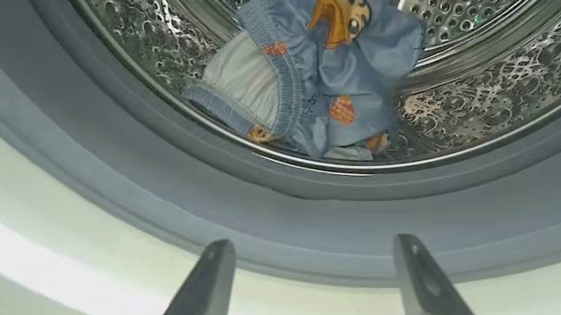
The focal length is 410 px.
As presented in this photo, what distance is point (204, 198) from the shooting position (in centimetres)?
20.6

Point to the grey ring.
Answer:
(305, 233)

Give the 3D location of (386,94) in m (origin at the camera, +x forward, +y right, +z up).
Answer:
(0.271, 0.070, 0.041)

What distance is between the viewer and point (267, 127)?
0.817 feet

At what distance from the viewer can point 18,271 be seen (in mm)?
219

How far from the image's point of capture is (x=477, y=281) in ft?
0.648

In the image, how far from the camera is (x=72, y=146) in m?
0.178

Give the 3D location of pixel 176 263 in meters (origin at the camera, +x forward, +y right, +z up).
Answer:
(0.222, -0.056, -0.058)

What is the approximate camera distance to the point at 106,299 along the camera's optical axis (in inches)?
9.00

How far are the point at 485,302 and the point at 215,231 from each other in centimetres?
14.8

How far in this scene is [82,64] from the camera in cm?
20.1

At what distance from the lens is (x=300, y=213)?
0.707 feet

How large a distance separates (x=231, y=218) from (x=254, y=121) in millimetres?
71
